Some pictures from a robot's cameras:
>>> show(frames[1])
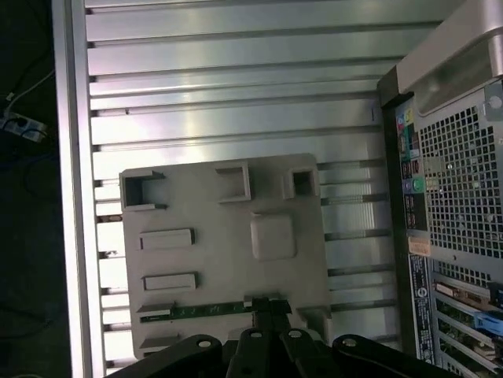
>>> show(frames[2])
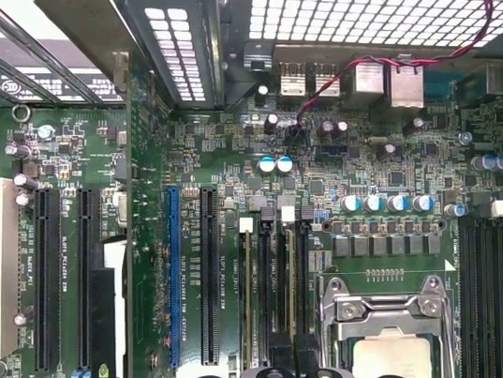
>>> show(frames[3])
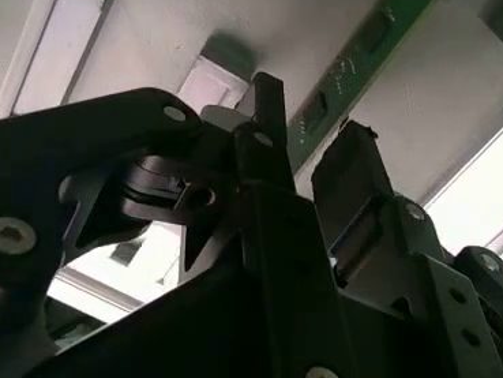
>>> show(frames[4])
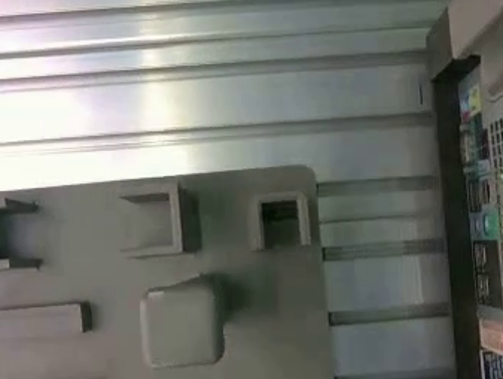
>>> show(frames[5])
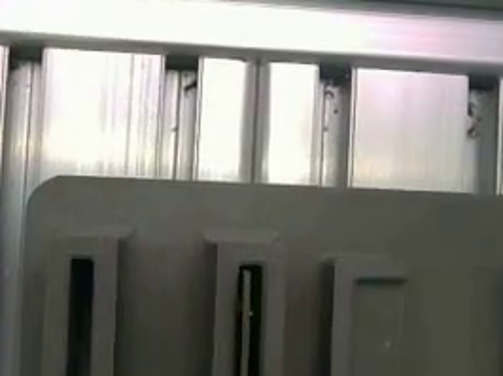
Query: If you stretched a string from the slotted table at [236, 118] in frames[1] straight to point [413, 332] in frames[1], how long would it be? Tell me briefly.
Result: Just about 11.9 inches.
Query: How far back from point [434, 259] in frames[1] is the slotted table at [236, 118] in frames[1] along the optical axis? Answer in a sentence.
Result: The slotted table at [236, 118] in frames[1] sits 2.5 inches further back.
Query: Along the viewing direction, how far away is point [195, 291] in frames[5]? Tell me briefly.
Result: About 7.1 inches.
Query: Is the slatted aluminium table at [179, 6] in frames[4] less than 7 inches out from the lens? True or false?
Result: False.
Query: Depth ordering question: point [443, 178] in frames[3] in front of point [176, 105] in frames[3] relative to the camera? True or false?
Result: False.
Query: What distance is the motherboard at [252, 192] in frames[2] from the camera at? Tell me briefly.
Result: Depth: 7.9 inches.
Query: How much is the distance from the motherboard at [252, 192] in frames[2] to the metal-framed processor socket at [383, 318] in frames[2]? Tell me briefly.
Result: Around 3.8 inches, point to point.
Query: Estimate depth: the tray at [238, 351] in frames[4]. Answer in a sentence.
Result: It's roughly 13.7 inches from the lens.
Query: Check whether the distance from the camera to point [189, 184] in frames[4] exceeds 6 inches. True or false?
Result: True.
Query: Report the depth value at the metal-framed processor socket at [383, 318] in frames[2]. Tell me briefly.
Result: Maybe 7.6 inches.
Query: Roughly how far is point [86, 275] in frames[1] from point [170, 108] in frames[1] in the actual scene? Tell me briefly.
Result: Close to 8.3 inches.
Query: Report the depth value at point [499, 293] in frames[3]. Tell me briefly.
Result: About 4.4 inches from the camera.
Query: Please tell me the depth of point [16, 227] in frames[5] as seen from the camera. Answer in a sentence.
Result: Point [16, 227] in frames[5] sits about 7.3 inches away.
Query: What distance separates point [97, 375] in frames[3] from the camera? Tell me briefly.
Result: Roughly 2.5 inches from the viewpoint.
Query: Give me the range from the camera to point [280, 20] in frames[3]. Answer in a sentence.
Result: It's 6.2 inches away.
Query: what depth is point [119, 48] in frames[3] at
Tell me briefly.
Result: About 6.6 inches from the camera.
